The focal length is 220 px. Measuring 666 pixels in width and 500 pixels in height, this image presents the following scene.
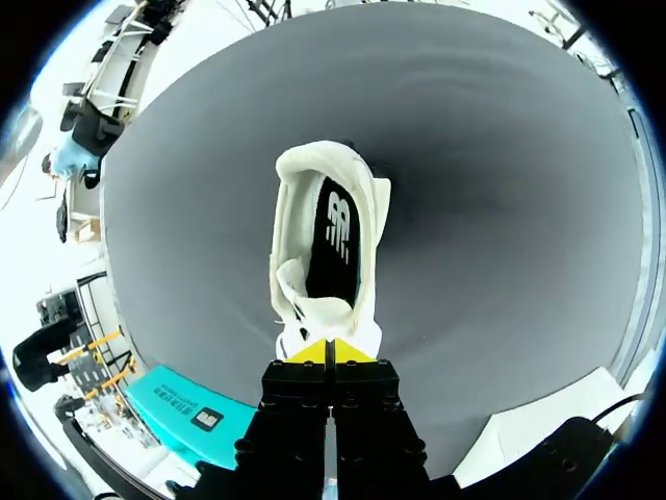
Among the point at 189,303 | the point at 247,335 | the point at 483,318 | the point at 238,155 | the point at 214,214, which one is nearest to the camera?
the point at 483,318

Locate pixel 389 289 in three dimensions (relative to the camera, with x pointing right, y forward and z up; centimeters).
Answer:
(6.4, 23.3, -3.7)

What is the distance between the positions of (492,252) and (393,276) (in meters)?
0.12

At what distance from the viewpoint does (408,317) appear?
0.767 ft

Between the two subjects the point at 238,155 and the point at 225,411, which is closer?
the point at 238,155

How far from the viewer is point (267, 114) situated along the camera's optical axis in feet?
0.75

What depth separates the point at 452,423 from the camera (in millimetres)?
244

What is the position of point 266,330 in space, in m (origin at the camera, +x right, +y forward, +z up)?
(-0.090, 0.286, -0.105)

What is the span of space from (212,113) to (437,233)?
0.35 meters

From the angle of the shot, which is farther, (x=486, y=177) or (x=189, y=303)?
(x=189, y=303)

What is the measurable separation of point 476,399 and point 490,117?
1.272 ft

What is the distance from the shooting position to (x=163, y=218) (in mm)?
308

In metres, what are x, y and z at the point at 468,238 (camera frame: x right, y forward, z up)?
(0.147, 0.201, 0.019)

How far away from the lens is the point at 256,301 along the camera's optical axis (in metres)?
0.28

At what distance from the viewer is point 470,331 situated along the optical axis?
217 mm

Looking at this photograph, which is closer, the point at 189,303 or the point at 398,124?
the point at 398,124

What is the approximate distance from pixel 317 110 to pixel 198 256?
267mm

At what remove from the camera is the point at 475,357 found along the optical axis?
22.0 cm

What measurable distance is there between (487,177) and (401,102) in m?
0.12

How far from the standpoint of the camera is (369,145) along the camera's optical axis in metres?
0.21

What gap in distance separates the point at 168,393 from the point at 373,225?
55.6 cm

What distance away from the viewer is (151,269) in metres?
0.35

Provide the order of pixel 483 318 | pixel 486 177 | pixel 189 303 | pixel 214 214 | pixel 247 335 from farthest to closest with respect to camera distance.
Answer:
pixel 189 303, pixel 247 335, pixel 214 214, pixel 483 318, pixel 486 177
